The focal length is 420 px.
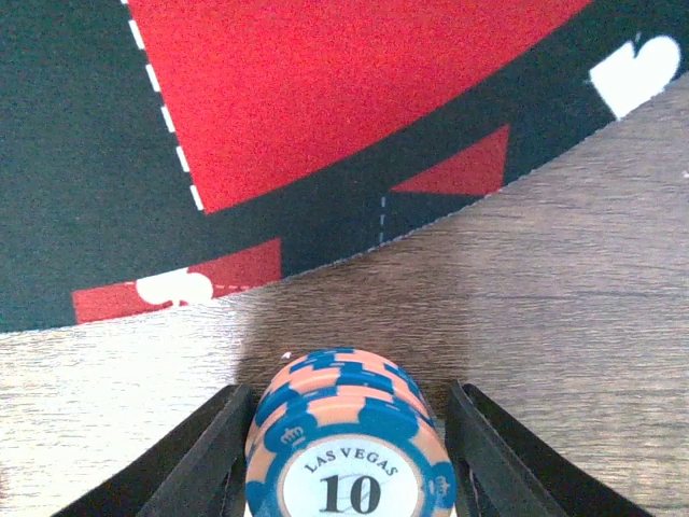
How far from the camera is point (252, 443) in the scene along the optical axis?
0.262 feet

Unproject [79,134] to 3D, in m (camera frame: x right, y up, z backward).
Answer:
(-0.050, 0.023, -0.079)

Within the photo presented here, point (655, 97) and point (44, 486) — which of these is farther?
point (44, 486)

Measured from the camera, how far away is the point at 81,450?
0.332 feet

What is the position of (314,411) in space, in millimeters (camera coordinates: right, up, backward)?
(-5, -27, -73)

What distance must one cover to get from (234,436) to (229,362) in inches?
0.71

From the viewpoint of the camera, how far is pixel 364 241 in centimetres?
8.3

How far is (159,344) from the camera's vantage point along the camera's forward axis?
3.67 inches

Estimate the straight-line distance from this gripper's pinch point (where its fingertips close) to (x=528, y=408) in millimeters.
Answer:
41

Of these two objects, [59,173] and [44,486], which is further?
[44,486]

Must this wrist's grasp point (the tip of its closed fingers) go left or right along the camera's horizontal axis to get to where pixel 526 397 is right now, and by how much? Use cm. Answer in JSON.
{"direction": "right", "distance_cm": 4.1}

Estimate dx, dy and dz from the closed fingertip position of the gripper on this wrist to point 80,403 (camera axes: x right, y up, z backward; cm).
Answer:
(-6.3, 0.0, -0.3)

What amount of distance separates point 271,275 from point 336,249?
0.014 m

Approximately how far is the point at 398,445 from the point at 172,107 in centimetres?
7.3

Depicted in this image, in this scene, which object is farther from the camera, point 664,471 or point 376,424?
point 664,471

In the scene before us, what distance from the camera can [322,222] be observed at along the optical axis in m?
0.082

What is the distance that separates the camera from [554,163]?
81 millimetres

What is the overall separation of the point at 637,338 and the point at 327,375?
68mm

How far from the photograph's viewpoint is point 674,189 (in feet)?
0.268

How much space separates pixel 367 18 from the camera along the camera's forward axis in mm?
73

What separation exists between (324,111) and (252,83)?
1.4cm

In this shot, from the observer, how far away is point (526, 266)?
0.087m

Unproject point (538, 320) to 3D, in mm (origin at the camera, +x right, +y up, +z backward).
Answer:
(42, -13, -90)

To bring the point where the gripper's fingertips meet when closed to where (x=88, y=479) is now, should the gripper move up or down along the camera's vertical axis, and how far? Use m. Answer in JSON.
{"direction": "down", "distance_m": 0.021}
